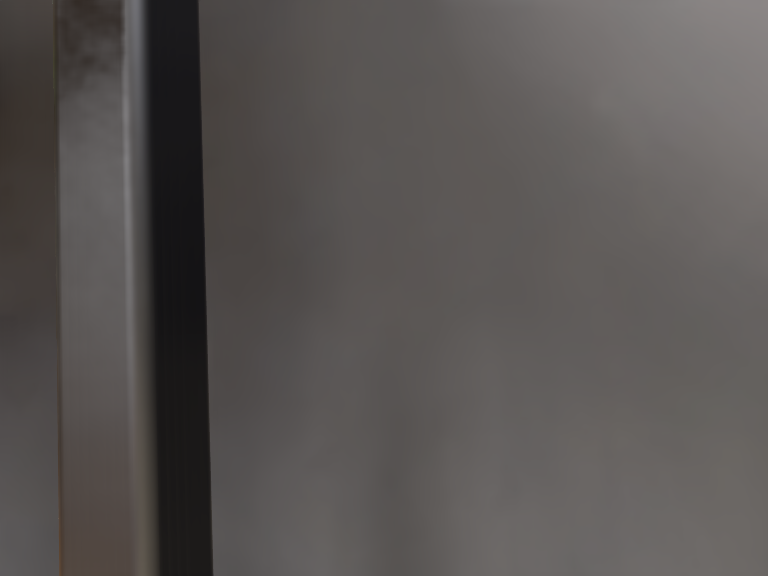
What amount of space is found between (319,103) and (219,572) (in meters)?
0.404

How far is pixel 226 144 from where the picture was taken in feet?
1.865

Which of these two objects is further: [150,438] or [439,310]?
[439,310]

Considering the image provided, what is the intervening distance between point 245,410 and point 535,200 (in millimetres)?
293

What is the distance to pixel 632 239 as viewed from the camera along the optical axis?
46.0 centimetres

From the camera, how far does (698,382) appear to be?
17.45 inches

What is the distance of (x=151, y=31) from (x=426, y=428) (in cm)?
33.4

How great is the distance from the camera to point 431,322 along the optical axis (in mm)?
504

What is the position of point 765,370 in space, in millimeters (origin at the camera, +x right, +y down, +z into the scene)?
(252, 55, 431)

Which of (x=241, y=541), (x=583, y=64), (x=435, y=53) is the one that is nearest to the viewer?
(x=583, y=64)

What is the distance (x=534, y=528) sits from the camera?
1.551 feet

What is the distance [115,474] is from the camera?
28.1cm

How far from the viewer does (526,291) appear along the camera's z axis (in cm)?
48.2

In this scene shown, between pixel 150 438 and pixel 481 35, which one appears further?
pixel 481 35

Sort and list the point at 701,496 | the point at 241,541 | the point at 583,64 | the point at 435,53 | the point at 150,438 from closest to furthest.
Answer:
the point at 150,438 → the point at 701,496 → the point at 583,64 → the point at 435,53 → the point at 241,541

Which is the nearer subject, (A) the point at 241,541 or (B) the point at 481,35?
(B) the point at 481,35

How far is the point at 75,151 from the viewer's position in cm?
29.5

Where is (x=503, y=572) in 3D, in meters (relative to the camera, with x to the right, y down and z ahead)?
(0.088, 0.209, 0.478)

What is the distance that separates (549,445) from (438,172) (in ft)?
0.725

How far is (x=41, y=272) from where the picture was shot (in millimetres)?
627

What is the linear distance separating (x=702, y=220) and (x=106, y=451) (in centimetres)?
39.4

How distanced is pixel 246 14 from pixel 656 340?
42.9 centimetres

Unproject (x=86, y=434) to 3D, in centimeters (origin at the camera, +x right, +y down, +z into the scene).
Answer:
(-13.1, 6.4, 28.6)
